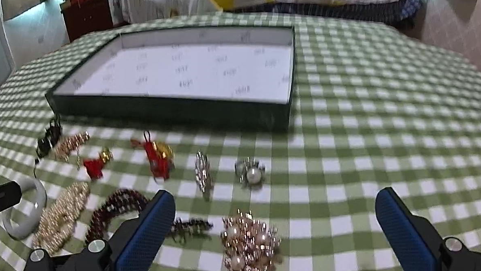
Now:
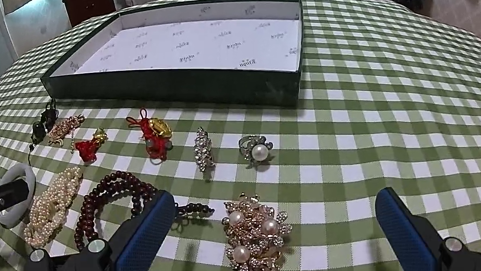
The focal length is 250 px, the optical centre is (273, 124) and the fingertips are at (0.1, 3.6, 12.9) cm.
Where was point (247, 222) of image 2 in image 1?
[242, 235]
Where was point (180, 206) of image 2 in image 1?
[183, 222]
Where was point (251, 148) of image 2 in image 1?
[246, 170]
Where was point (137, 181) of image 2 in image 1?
[143, 198]
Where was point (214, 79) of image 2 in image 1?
[212, 106]
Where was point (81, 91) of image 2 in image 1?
[84, 109]
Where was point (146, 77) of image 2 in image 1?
[149, 101]
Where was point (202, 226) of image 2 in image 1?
[202, 239]
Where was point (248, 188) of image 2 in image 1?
[243, 206]
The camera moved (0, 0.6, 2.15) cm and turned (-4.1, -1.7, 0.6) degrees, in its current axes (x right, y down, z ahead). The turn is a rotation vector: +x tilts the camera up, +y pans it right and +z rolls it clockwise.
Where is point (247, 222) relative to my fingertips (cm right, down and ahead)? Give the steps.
Match in image 1: (242, 235)
Lens distortion: small
Without the rotation = (242, 235) rotated by (4.1, 1.7, -0.6) degrees = (251, 214)
Shift in y = 214 - 222 = -8 px, too small to triangulate
Depth by eye: about 12.6 cm
Right of the camera: about -1.4 cm
Down from the camera: about 5.3 cm
Offset = (right, down, depth) - fingertips = (-1.4, 5.3, 12.6) - (0.1, 3.6, 12.9) = (-1.5, 1.7, -0.3) cm
Would closing now pinch that exact spot? maybe
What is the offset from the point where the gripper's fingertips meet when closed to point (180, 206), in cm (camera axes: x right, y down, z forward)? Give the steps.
Match in image 1: (183, 222)
Lens distortion: too large to triangulate
Depth by eye: about 13.8 cm
Right of the camera: about -5.6 cm
Down from the camera: about 5.0 cm
Offset = (right, down, depth) - fingertips = (-5.6, 5.0, 13.8) - (0.1, 3.6, 12.9) = (-5.7, 1.4, 0.9) cm
Would closing now pinch that exact spot? no
